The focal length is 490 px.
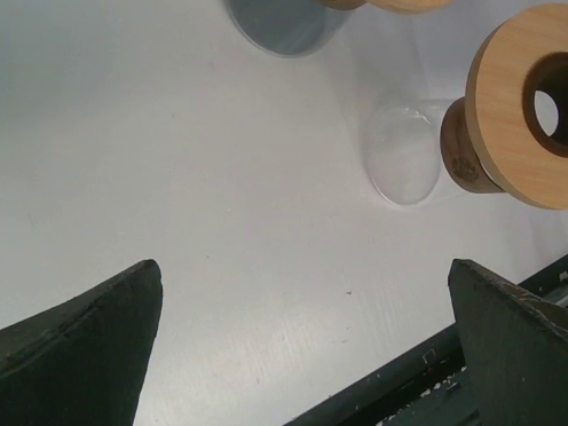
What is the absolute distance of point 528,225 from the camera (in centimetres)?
48.7

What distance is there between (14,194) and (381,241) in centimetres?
26.2

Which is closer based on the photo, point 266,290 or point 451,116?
point 451,116

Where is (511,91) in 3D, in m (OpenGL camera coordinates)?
(0.125, 0.067, -0.262)

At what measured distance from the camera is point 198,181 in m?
0.33

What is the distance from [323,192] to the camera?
37.7cm

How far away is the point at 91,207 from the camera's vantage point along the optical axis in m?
0.30

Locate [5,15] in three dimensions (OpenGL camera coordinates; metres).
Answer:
(-0.157, 0.111, -0.283)

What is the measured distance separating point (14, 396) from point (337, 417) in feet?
1.12

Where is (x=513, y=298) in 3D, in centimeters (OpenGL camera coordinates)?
(5.0, -1.9, -10.4)

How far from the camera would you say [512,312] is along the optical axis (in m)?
0.10

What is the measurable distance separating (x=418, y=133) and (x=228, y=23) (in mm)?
185

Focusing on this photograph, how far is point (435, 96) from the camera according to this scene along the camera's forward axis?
16.98 inches

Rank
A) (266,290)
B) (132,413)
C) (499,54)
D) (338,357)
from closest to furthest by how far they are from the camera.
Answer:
(132,413) < (499,54) < (266,290) < (338,357)

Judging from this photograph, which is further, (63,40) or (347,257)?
(347,257)

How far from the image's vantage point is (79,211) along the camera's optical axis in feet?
0.98

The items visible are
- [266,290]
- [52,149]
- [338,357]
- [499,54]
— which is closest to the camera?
[499,54]

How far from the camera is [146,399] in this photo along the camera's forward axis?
315 mm

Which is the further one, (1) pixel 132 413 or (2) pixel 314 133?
(2) pixel 314 133

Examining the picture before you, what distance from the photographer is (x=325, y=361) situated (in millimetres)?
375

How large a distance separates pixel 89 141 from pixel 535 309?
0.27m

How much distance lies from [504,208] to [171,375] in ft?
1.12

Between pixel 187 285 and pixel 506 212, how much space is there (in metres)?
0.32
